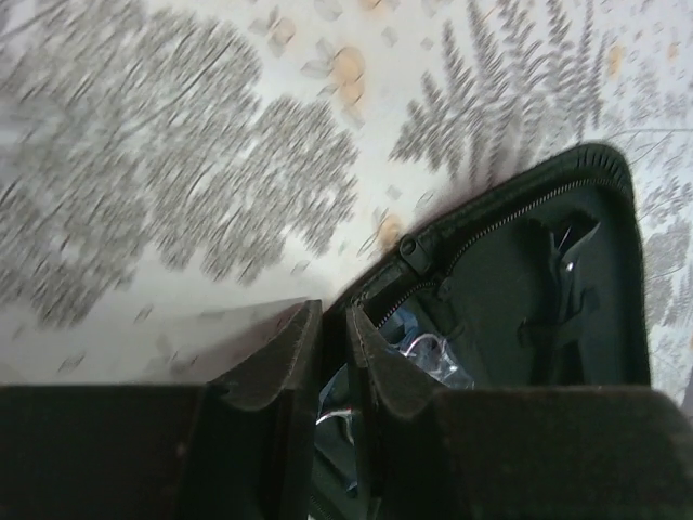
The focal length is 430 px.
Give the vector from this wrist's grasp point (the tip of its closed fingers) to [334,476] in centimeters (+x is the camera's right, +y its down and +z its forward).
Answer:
(0.0, 6.4, 1.5)

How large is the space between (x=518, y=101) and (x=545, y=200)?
0.049 metres

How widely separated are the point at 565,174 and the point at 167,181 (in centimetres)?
18.8

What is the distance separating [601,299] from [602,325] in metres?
0.020

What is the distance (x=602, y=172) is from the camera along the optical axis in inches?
9.07

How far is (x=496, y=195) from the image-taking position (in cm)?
18.7

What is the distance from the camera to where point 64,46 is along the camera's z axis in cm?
9.3

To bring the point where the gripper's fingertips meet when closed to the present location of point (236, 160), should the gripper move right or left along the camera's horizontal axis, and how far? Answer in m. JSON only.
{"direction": "left", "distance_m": 0.028}

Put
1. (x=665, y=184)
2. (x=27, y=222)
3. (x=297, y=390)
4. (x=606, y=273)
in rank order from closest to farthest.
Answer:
(x=297, y=390) < (x=27, y=222) < (x=606, y=273) < (x=665, y=184)

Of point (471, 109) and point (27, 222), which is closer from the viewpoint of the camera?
point (27, 222)

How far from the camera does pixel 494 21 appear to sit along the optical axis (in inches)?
6.69

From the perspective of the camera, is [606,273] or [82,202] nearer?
[82,202]

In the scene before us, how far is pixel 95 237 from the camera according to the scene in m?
0.106

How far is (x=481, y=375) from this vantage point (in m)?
0.211

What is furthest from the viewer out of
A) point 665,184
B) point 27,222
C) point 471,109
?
point 665,184

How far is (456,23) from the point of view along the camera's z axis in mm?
158

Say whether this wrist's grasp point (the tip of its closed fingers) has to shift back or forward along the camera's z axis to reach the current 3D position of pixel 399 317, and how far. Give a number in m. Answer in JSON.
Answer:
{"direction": "forward", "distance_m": 0.019}

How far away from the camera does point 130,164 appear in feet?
0.349

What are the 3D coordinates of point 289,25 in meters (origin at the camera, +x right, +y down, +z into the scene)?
(-0.014, -0.069, 0.121)

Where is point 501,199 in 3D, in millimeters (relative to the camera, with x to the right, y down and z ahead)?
(73, -29, 189)

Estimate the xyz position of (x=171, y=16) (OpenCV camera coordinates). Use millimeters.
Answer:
(-41, -61, 104)

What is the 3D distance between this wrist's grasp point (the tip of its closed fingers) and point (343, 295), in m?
0.011

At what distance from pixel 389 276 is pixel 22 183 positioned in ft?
0.381

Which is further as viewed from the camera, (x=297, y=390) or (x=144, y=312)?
(x=144, y=312)

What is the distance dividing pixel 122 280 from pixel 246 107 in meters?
0.058

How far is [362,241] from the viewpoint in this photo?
15.7cm
